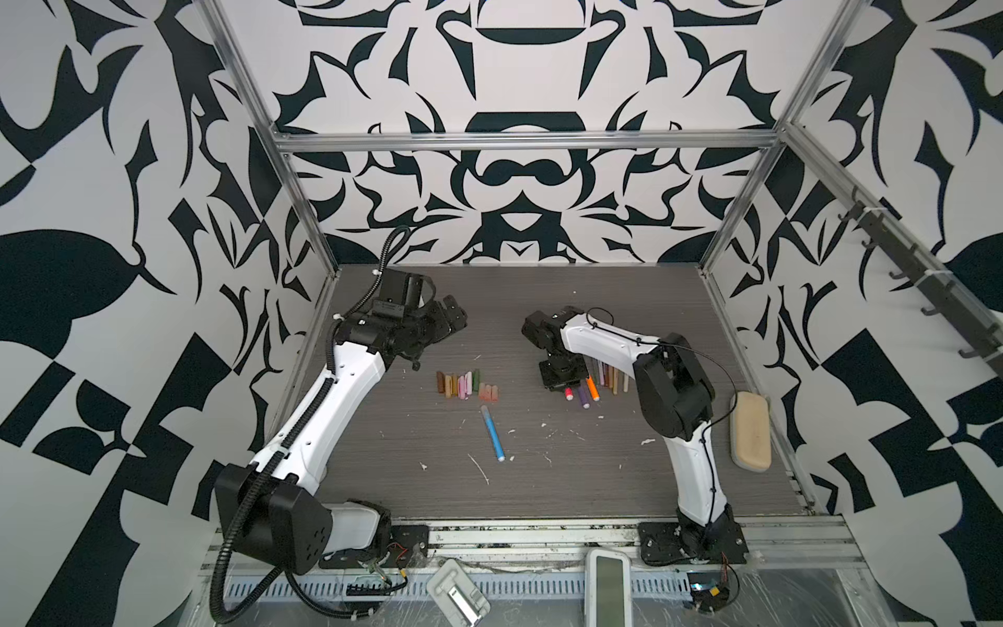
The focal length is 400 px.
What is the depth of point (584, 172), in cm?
104.4
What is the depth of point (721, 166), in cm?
102.4
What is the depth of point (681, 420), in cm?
55.0
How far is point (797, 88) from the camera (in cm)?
86.9
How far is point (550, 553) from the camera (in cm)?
74.6
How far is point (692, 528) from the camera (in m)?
0.664
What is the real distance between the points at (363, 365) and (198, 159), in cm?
57.3
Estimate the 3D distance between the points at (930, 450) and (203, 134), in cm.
135.6
